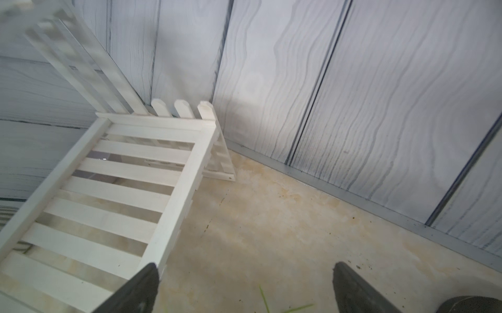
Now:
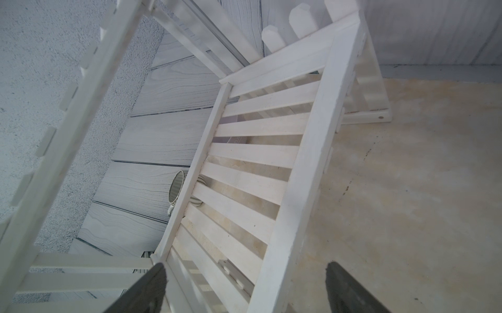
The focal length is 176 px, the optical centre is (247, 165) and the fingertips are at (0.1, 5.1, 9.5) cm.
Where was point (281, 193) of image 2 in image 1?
[149, 233]
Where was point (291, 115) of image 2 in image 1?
[169, 171]
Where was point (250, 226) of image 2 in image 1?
[113, 267]
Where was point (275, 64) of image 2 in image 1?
[159, 124]
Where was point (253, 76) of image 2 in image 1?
[137, 124]
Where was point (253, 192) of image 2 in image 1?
[120, 232]
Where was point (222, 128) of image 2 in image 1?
[90, 162]
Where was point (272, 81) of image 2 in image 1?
[156, 138]
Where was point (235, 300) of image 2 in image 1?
out of view
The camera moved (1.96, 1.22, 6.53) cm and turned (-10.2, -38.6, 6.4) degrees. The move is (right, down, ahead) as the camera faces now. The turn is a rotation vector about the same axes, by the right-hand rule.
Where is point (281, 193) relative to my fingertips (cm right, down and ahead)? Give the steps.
In image 1: (149, 233)
Lens distortion: small
Without the rotation = (149, 233) rotated by (10.2, 38.6, -6.4) degrees = (283, 196)
Disparity in y = 196 - 193 = 3 px, too small to triangulate
Estimated depth ≈ 14.8 cm
Right of the camera ≈ 2.8 cm
Down from the camera ≈ 2.2 cm
Offset = (right, down, depth) - fingertips = (2.8, 2.2, 14.8) - (0.1, 5.1, 9.5) = (2.7, -2.9, 5.3) cm
Between the fingers? no
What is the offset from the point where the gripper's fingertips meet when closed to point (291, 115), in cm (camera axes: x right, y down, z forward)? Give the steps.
In image 1: (169, 171)
Lens distortion: small, but non-square pixels can throw off triangulation
Estimated depth ≈ 16.0 cm
Right of the camera ≈ 4.0 cm
Down from the camera ≈ -4.2 cm
Offset = (right, down, depth) - fingertips = (4.0, -4.2, 16.0) - (0.1, 5.1, 9.5) = (3.9, -9.3, 6.5) cm
Between the fingers? no
